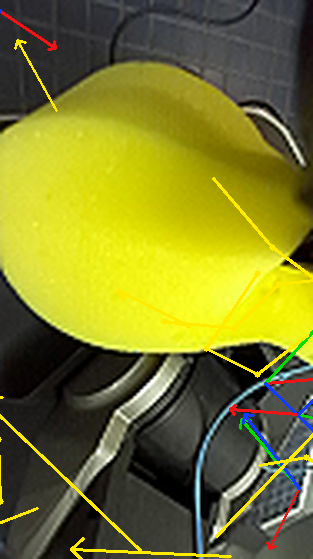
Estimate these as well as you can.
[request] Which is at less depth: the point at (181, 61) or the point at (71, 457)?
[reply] The point at (71, 457).
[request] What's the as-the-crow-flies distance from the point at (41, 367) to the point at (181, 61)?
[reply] 58.6 centimetres.
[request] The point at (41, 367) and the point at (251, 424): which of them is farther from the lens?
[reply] The point at (251, 424).
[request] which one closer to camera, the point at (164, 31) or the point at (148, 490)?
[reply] The point at (148, 490).
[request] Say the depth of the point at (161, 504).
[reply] 21.4 centimetres.
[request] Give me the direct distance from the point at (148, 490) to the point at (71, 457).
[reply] 6.2 centimetres.
